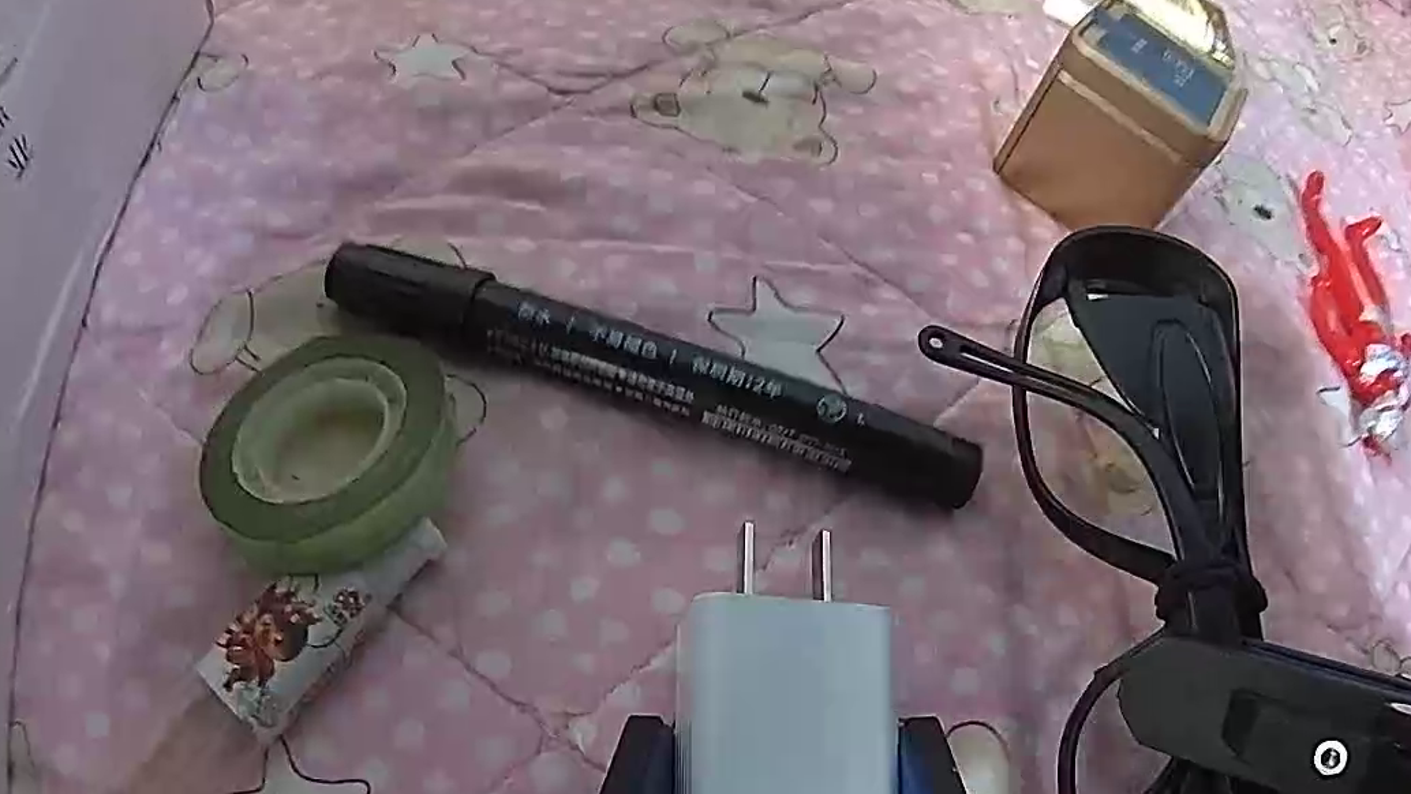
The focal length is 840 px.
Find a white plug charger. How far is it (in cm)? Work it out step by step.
Pixel: (783, 685)
Opposite edges: (677, 710), (894, 708)
Apparent span = √((894 − 677)² + (710 − 708)²) = 217 px
True span ≈ 3.0 cm
Distance = focal length × true span / apparent span = 840 × 3.0 / 217 = 11.6 cm
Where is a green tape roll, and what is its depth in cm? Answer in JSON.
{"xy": [329, 457], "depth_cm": 13.7}
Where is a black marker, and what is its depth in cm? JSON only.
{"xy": [466, 310], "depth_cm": 14.6}
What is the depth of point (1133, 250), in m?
0.156
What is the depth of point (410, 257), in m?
0.149
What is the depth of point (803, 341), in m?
0.171
